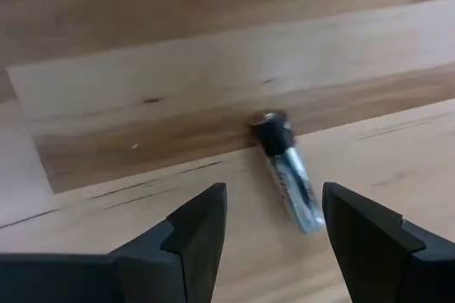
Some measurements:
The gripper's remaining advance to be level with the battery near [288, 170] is 0.6 centimetres.
